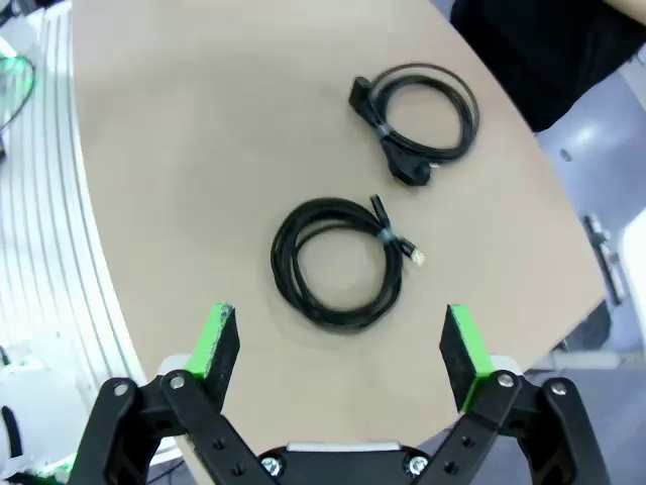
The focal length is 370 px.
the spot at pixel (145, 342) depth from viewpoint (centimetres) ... 33.5
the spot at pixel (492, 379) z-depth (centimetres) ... 9.2
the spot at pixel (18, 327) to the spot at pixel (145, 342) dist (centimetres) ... 33.1
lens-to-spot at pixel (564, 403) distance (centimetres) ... 8.0
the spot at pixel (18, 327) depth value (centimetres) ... 43.2
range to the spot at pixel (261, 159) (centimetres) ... 40.0
